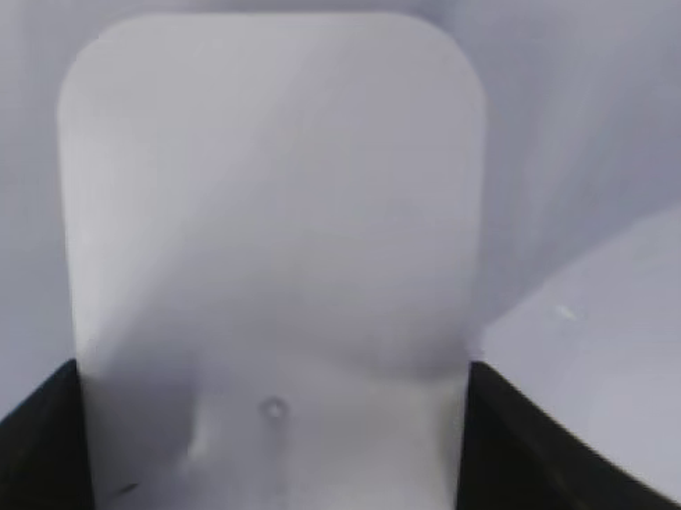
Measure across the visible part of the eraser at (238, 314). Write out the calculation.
Physical size ≈ 6.1 cm
Endpoints: (72, 314), (467, 314)
Apparent size = 467 - 72 = 395 px
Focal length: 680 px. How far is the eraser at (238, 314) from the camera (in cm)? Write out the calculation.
Distance from the camera = focal length · physical size / apparent size = 680 · 6.1 / 395 = 10.5 cm
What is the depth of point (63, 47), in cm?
13.1
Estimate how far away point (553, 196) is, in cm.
15.3
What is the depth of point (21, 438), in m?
0.09
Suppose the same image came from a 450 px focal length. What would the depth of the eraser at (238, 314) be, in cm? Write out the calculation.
Distance from the camera = focal length · physical size / apparent size = 450 · 6.1 / 395 = 6.9 cm
